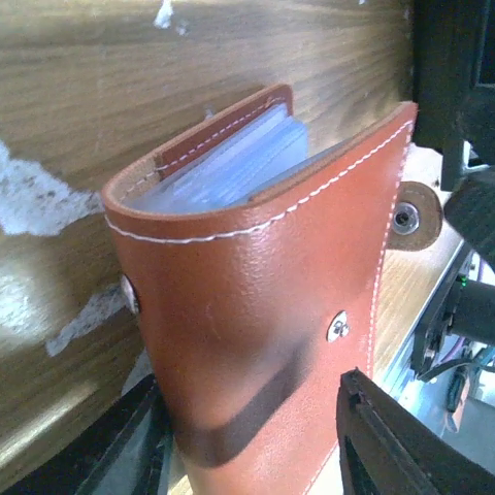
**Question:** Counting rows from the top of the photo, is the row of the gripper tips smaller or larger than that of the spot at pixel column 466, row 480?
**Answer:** smaller

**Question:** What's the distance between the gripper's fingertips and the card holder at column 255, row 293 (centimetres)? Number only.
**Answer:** 3.7

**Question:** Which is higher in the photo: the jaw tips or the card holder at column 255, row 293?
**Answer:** the card holder at column 255, row 293

